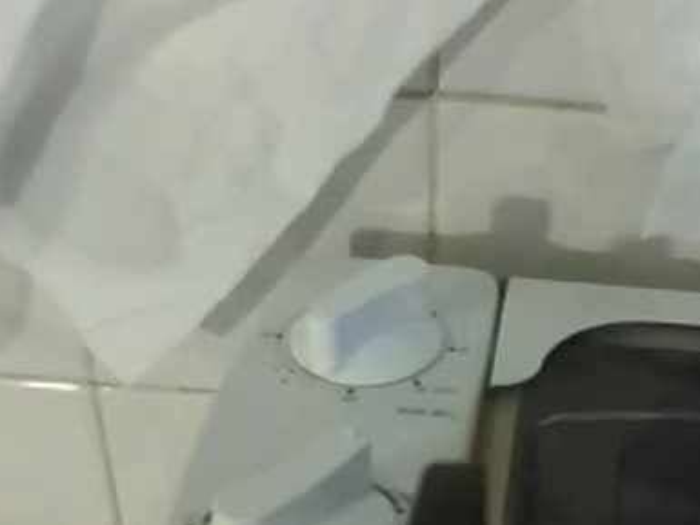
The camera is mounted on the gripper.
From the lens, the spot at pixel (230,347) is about 44.2 cm away.
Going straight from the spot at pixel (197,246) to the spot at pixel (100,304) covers 3.9 cm.
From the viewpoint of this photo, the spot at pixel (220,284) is 39.4 cm away.
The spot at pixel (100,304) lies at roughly 41.4 cm from the camera.
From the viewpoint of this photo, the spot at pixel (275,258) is 41.8 cm away.
